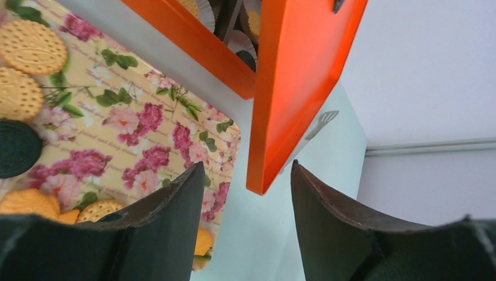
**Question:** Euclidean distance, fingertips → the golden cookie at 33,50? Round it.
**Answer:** 0.22 m

